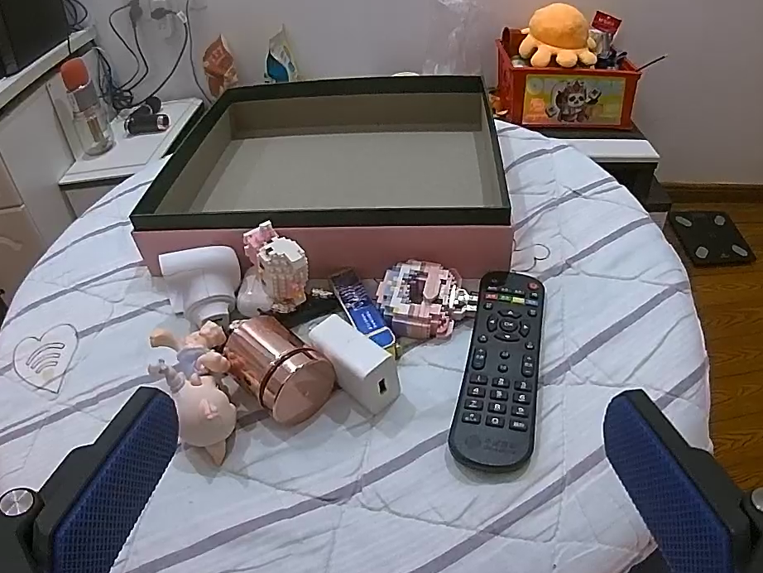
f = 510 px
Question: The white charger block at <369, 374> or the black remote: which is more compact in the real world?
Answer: white charger block

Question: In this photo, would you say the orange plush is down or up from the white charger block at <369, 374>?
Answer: up

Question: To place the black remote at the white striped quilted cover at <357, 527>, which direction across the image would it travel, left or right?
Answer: left

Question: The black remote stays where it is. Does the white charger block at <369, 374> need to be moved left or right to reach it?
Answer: right

